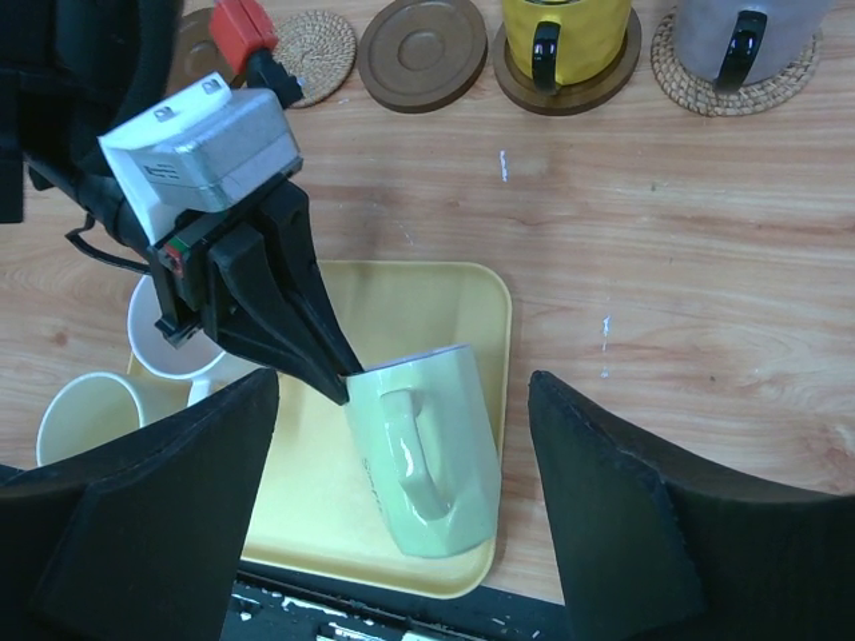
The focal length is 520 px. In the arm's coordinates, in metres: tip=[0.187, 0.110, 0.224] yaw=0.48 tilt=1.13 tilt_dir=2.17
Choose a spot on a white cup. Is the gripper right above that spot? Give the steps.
White cup: at (102, 406)
Spot straight below the gripper: (478, 417)
Error right in the picture ≈ -0.267 m
Error up in the picture ≈ 0.012 m
Picture right, in the arm's axes = (cos(yaw), sin(yaw)) = (cos(0.48), sin(0.48)) = (0.887, 0.462)
Picture up, in the arm's axes = (-sin(yaw), cos(yaw)) = (-0.462, 0.887)
Move = error right · picture right + error up · picture up = -0.267 · (0.887, 0.462) + 0.012 · (-0.462, 0.887) = (-0.242, -0.113) m
New position = tip + move = (0.187, 0.110) + (-0.242, -0.113) = (-0.055, -0.003) m
Length of the move = √((-0.242)² + (-0.113)²) = 0.267 m
Lined up (within 0.02 m)? 0.267 ≥ 0.02, so no
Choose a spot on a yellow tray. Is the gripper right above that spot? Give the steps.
Yellow tray: at (315, 524)
Spot straight below the gripper: (478, 417)
Error right in the picture ≈ -0.127 m
Error up in the picture ≈ -0.068 m
Picture right, in the arm's axes = (cos(yaw), sin(yaw)) = (cos(0.48), sin(0.48)) = (0.887, 0.462)
Picture up, in the arm's axes = (-sin(yaw), cos(yaw)) = (-0.462, 0.887)
Move = error right · picture right + error up · picture up = -0.127 · (0.887, 0.462) + (-0.068) · (-0.462, 0.887) = (-0.081, -0.119) m
New position = tip + move = (0.187, 0.110) + (-0.081, -0.119) = (0.106, -0.009) m
Length of the move = √((-0.081)² + (-0.119)²) = 0.144 m
Lined up (within 0.02 m)? 0.144 ≥ 0.02, so no
